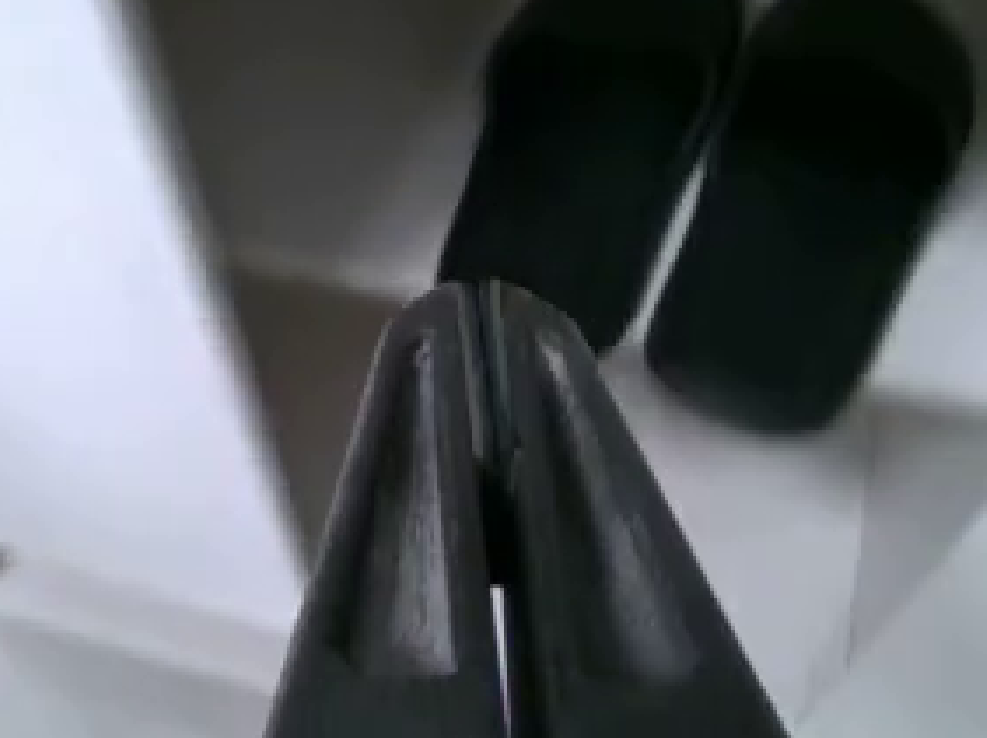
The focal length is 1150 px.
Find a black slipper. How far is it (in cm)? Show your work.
Location: (617, 50)
Endpoints: (487, 77), (694, 161)
Apparent size = √((694 − 487)² + (161 − 77)²) = 223 px
Real size ≈ 9.5 cm
Depth = focal length × real size ÷ apparent size = 1150 × 9.5 ÷ 223 = 49.0 cm
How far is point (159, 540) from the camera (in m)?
0.602
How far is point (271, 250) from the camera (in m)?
0.495
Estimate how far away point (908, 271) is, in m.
0.457
